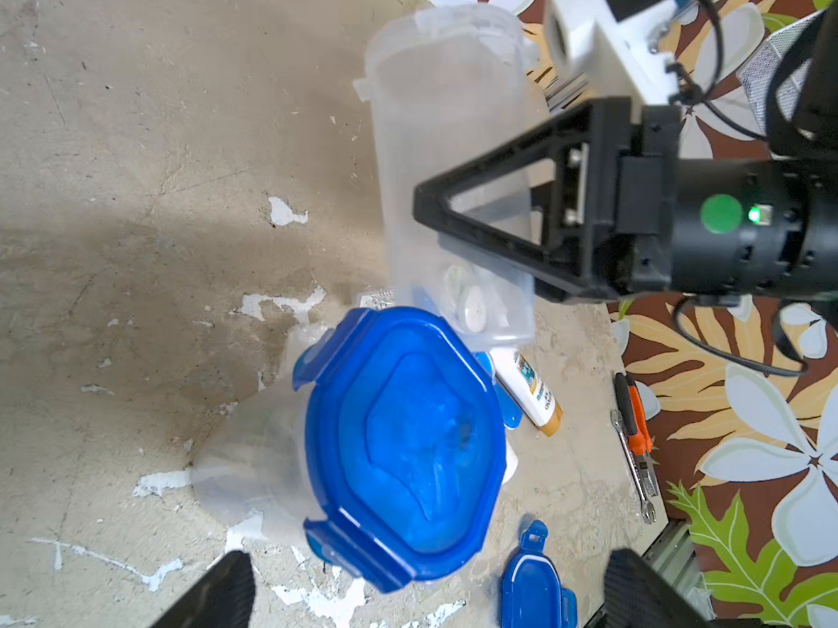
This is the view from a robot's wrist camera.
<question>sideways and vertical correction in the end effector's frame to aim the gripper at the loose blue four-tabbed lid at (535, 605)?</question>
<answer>right: 8.7 centimetres, down: 27.8 centimetres</answer>
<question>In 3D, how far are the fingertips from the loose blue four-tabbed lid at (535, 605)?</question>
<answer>roughly 33.7 centimetres</answer>
